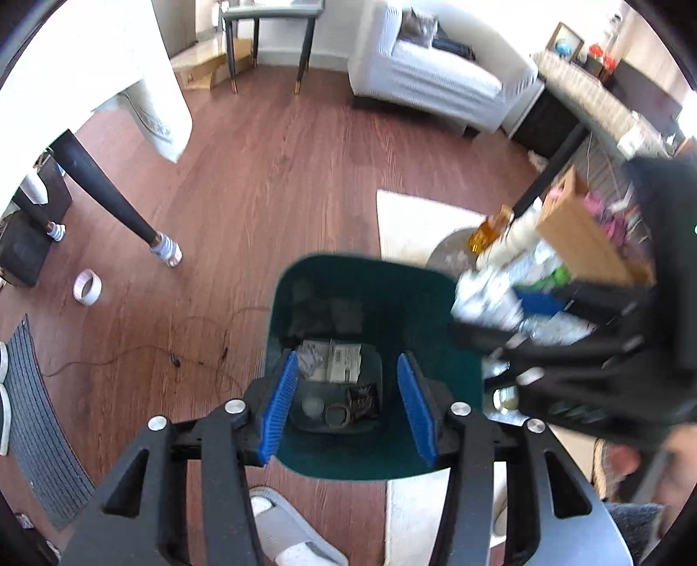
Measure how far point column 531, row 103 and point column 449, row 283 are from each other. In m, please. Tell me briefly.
Straight line: 1.560 metres.

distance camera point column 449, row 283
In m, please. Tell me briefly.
Estimated at 0.296 metres.

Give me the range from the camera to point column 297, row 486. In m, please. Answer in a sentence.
It's 0.389 metres away.

